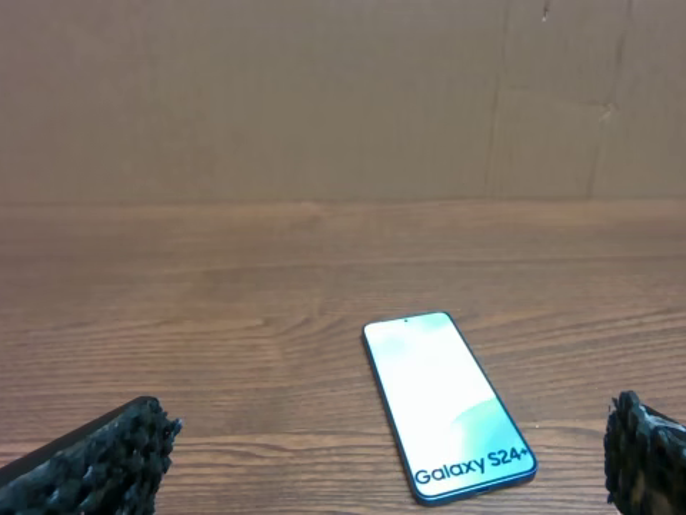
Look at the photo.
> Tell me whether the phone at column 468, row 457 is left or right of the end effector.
right
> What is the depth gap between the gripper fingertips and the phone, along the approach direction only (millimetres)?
122 mm
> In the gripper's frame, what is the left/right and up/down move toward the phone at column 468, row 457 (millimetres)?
44 mm to the right / 151 mm down
